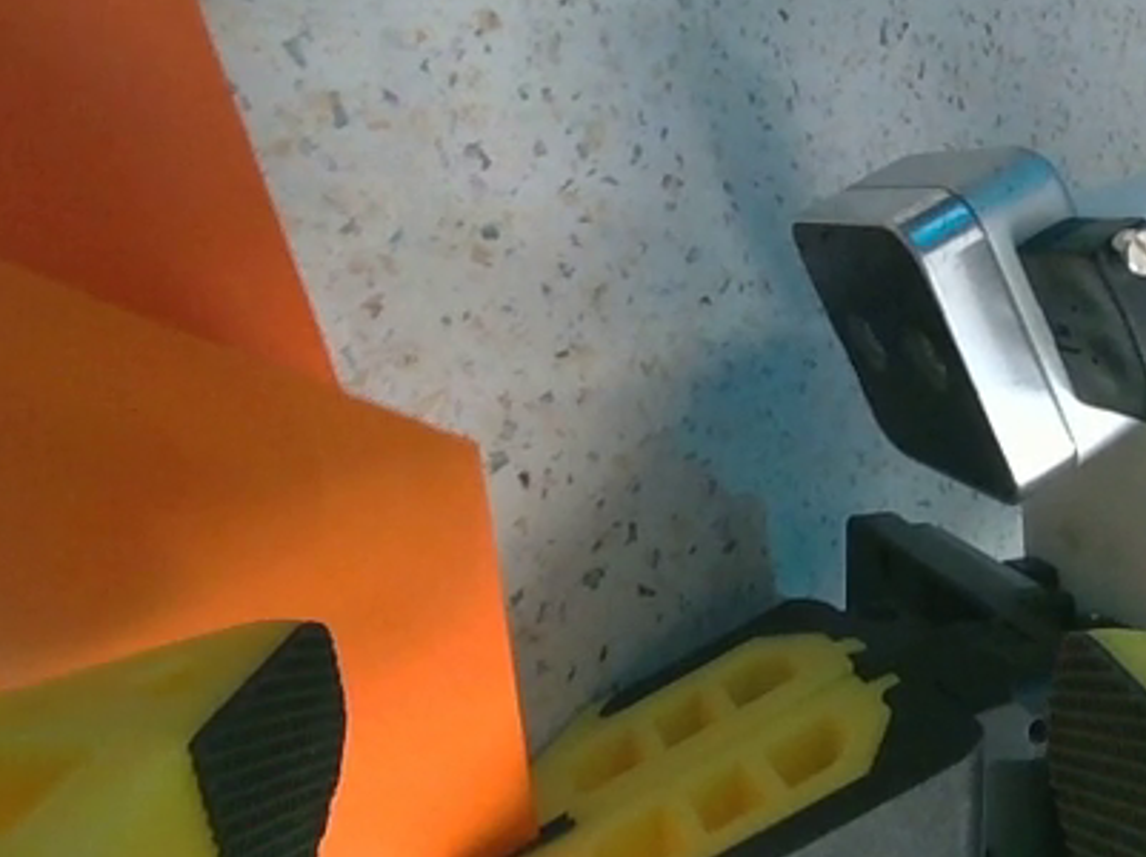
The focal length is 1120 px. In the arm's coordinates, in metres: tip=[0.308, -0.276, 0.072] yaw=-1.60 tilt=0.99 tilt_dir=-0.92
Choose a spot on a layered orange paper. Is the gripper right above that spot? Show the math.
Layered orange paper: at (67, 444)
Spot straight below the gripper: (377, 602)
Error right in the image ~ -0.032 m
Error up in the image ~ 0.019 m
Image right, in the arm's axes = (cos(yaw), sin(yaw)) = (cos(-1.60), sin(-1.60)) = (-0.029, -1.000)
Image up, in the arm's axes = (-sin(yaw), cos(yaw)) = (1.000, -0.029)
Move = error right * image right + error up * image up = -0.032 * (-0.029, -1.000) + 0.019 * (1.000, -0.029) = (0.020, 0.031) m
Target = tip + move = (0.308, -0.276) + (0.020, 0.031) = (0.328, -0.245) m
Length of the move = sqrt(0.020**2 + 0.031**2) = 0.037 m
Lined up (within 0.02 m)? 0.037 >= 0.02, so no
